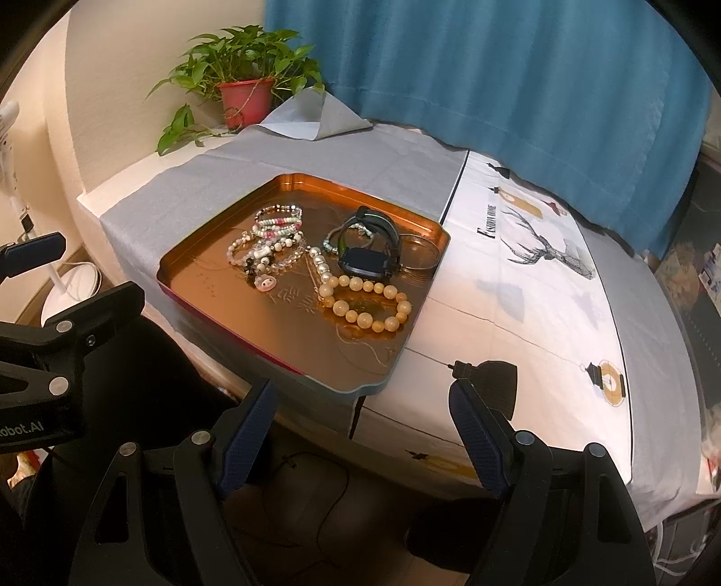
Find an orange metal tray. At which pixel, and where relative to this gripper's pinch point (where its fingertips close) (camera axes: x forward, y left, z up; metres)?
[198, 275], offset (0.119, 0.165, 0.067)

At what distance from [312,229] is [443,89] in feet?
1.855

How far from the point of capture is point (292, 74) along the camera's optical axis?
0.480 m

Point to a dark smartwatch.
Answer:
[367,248]

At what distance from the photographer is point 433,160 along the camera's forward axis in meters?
0.547

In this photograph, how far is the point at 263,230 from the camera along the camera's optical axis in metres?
0.295

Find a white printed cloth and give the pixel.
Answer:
[541,293]

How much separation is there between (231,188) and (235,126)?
0.345m

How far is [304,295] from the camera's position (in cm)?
24.8

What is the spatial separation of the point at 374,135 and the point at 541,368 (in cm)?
64.9

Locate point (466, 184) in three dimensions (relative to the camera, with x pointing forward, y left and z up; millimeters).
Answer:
(488, -210, 240)

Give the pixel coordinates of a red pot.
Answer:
(246, 102)

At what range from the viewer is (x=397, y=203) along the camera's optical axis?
0.383 metres

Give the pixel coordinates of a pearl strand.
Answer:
(322,268)

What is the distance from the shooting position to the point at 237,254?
27.3 centimetres

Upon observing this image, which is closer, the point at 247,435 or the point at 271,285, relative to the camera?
the point at 247,435

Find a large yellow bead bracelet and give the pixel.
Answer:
(372, 304)

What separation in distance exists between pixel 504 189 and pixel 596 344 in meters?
0.406

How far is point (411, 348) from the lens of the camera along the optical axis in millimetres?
226

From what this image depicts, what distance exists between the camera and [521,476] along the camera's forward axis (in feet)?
0.179

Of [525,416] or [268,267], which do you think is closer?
[525,416]

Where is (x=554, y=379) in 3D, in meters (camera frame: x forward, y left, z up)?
(0.221, -0.191, -0.074)

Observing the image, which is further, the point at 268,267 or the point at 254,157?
the point at 254,157
